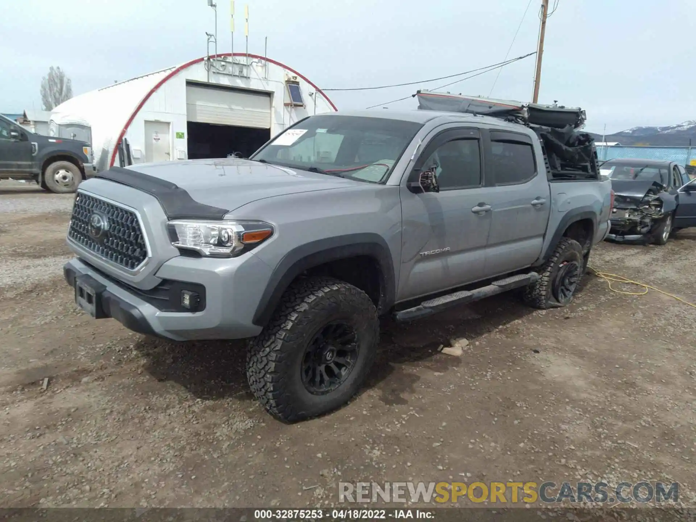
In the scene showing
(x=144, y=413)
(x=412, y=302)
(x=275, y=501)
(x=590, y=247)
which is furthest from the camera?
(x=590, y=247)

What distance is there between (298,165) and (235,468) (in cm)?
230

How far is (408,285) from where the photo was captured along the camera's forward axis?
11.8ft

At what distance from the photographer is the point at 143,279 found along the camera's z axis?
2701mm

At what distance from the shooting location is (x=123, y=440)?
2.81 metres

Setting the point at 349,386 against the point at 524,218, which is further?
the point at 524,218

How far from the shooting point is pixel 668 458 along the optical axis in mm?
3018

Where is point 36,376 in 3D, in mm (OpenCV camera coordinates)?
(-2124, 790, 3395)

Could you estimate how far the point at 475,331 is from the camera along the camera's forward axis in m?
4.87

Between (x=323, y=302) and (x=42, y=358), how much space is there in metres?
2.26

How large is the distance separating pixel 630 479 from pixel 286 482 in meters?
1.92

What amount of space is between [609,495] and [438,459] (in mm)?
911

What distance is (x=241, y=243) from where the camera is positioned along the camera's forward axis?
2.59 m

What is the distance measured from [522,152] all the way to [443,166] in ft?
4.37

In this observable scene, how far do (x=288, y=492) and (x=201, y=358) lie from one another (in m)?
1.59

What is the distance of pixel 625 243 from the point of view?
1015cm

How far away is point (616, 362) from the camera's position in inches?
172

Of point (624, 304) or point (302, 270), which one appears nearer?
point (302, 270)

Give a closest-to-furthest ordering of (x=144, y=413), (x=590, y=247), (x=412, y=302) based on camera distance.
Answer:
(x=144, y=413) < (x=412, y=302) < (x=590, y=247)

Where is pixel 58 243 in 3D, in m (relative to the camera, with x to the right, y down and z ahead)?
(-4.12, -0.25, 7.09)

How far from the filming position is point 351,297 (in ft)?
10.1

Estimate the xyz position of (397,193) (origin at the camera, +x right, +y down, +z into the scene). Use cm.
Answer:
(33, -46, 337)
